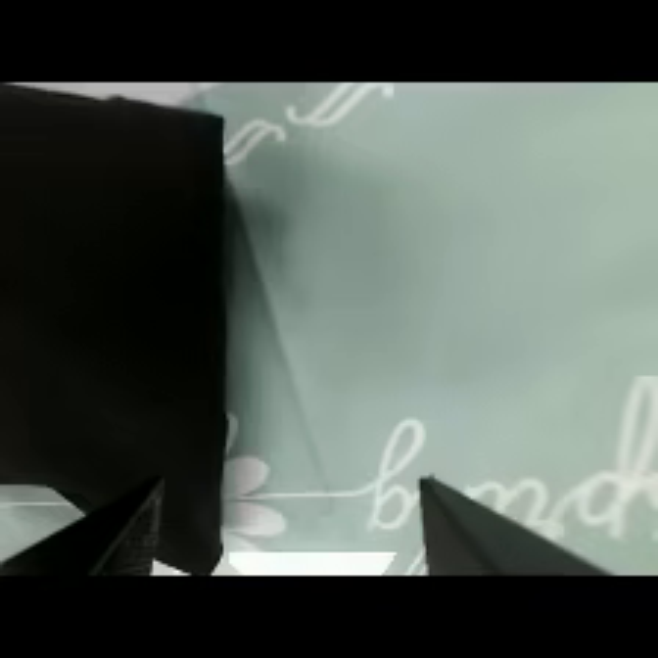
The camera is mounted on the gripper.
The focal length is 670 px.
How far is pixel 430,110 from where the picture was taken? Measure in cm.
It's roughly 18.3 centimetres from the lens.
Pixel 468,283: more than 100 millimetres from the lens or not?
yes
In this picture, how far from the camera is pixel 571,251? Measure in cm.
17.5 centimetres.
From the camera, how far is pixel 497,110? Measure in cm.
Approximately 17.4 centimetres.
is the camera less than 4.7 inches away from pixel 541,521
no
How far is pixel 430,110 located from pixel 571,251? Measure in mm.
approx 53 millimetres
